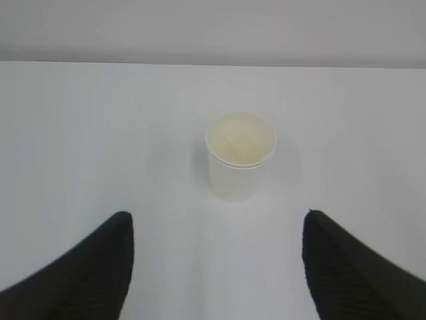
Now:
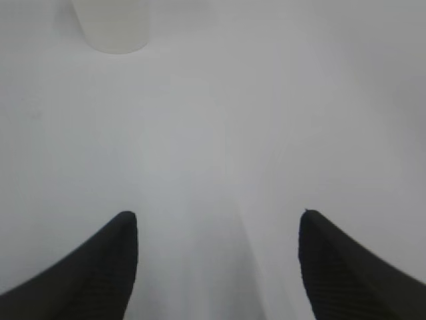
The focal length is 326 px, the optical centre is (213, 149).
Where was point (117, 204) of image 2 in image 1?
out of view
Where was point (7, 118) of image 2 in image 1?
[153, 254]
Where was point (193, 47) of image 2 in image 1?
[277, 204]
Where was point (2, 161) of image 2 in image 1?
[149, 291]
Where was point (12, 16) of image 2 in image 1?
[155, 158]
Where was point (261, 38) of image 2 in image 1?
[331, 202]
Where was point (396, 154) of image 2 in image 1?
out of view
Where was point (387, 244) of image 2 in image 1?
out of view
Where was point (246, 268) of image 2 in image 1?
out of view
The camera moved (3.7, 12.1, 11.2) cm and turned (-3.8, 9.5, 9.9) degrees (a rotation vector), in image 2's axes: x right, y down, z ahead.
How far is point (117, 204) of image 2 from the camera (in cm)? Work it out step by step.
Match in image 1: out of view, so can't triangulate
Estimated depth: about 18.8 cm
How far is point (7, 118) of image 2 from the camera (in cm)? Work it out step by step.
Match in image 1: (153, 254)
Lens distortion: small
Corrected for the turn = (153, 254) rotated by (3.8, -9.5, -9.9) degrees = (115, 248)
Disparity in y = 248 - 118 = 130 px
Pixels from centre = 248 - 149 = 99 px
Depth = (focal length * move down - pixels from centre * move ahead) / disparity = (326 * 12.1 - 99 * 11.2) / 130 = (3944.6 - 1108.8) / 130 = 2835.8 / 130 = 21.8 cm
